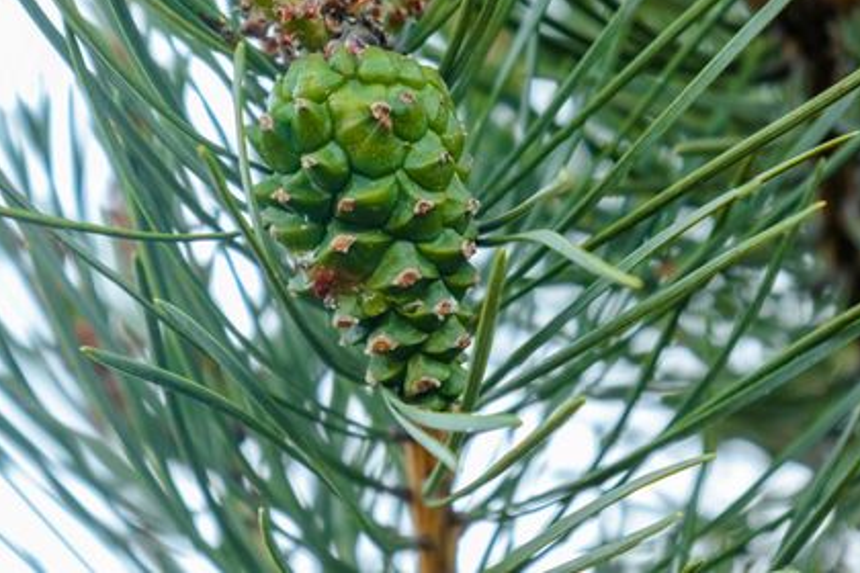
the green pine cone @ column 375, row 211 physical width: 0.9 in
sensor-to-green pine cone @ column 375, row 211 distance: 11.7 in
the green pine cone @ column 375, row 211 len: 1.7 in
